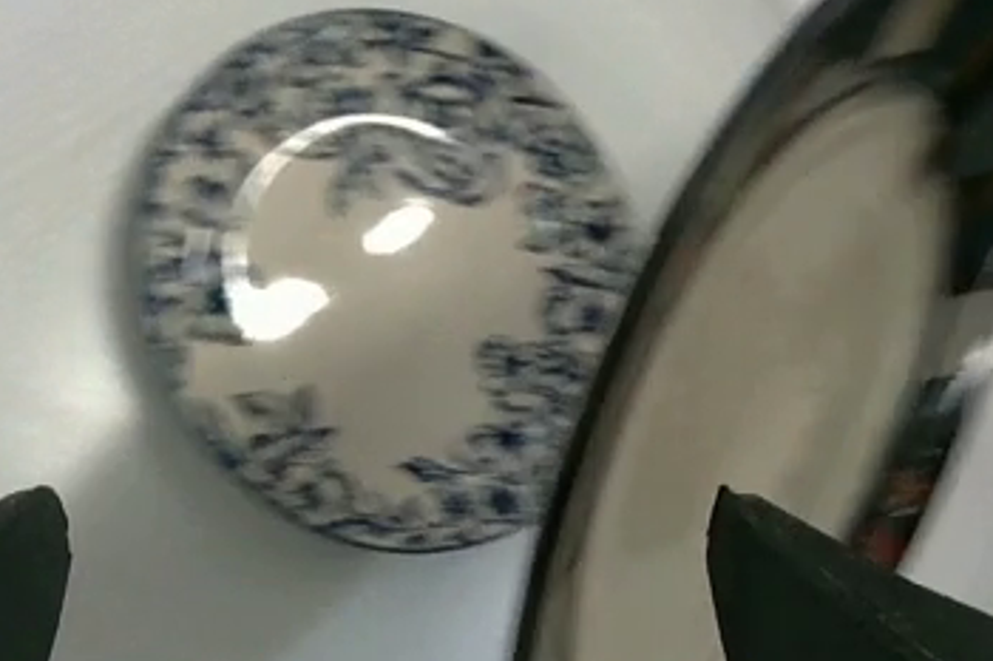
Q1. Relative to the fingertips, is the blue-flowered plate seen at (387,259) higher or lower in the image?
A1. higher

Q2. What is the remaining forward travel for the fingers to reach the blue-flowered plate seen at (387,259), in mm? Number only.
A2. 246

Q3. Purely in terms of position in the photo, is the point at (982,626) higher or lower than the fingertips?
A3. lower

